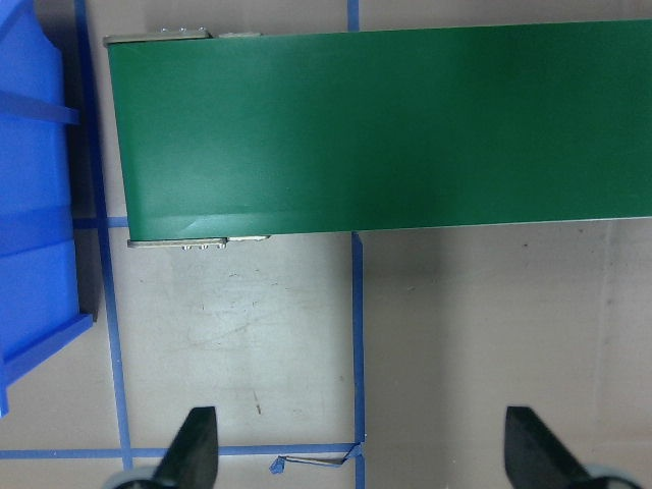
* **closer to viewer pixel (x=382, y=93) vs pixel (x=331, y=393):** pixel (x=382, y=93)
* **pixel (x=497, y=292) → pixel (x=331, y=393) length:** 19.2 centimetres
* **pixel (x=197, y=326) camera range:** 46.5 centimetres
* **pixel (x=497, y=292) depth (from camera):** 46.0 centimetres
